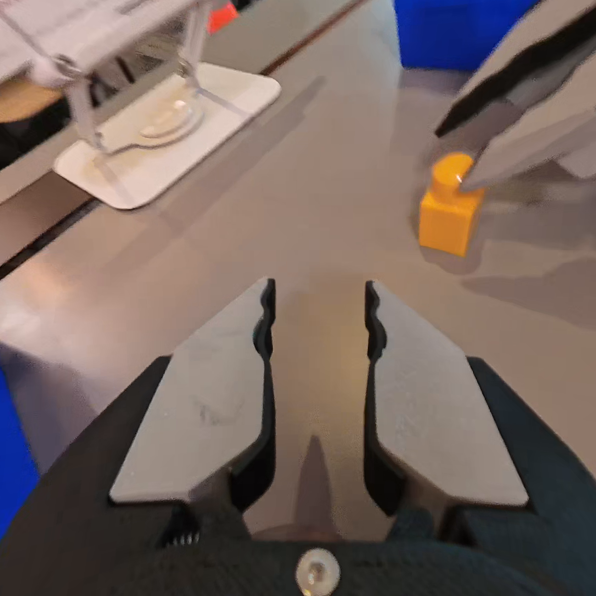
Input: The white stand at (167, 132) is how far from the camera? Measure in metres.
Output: Approx. 0.403 m
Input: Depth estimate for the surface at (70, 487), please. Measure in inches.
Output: Approx. 2.6 in
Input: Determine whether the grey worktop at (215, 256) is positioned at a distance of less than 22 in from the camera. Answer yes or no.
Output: Yes
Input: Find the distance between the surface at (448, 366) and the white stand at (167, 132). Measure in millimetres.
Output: Approx. 404 mm
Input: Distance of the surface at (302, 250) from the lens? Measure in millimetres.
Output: Approx. 281 mm
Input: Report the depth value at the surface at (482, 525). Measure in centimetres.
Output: Approx. 5.5 cm
